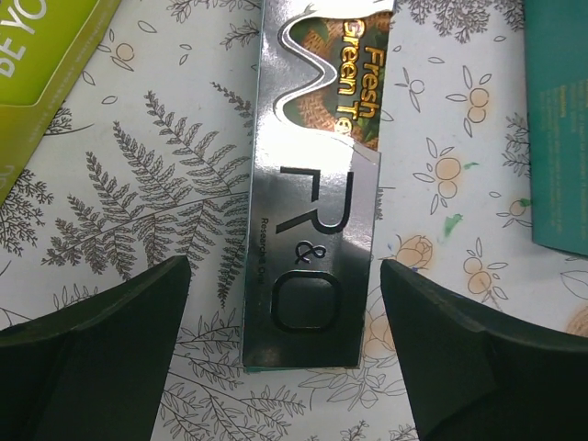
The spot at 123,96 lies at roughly 15.5 cm from the camera.
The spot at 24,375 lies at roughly 5.8 cm from the camera.
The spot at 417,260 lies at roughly 17.7 cm from the camera.
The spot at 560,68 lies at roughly 15.4 cm from the camera.
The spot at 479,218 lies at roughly 17.8 cm from the camera.
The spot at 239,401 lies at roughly 17.7 cm from the camera.
